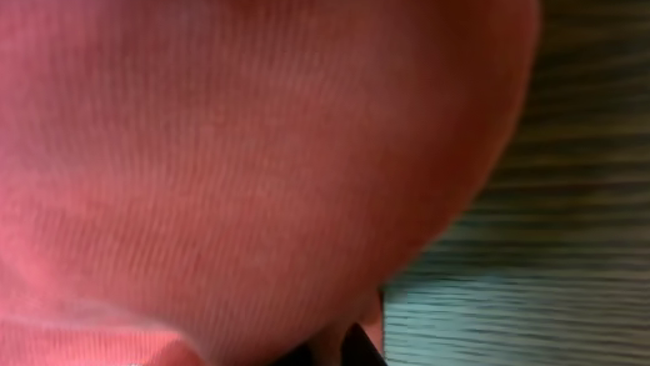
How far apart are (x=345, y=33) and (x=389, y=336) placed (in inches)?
3.09

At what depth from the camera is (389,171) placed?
0.077m

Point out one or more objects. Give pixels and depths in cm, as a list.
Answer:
- red shirt [216, 159]: 7.5 cm

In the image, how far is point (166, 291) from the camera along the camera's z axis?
0.274 feet

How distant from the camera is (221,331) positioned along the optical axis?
86 mm

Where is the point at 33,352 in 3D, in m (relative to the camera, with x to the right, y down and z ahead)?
(-0.080, 0.046, 0.108)

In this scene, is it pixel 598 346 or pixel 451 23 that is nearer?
pixel 451 23

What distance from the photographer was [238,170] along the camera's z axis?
0.076 metres

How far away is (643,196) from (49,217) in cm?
11.3

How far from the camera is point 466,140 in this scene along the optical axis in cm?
7.4

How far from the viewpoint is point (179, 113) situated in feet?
0.236

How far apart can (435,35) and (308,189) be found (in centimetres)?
3.5

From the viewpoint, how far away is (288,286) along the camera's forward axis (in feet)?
0.275

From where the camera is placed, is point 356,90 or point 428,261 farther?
point 428,261

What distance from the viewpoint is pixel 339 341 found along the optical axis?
0.087 metres

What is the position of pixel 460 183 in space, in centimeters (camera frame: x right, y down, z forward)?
(2.7, 0.0, 8.0)

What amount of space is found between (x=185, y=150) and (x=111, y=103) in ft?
0.048
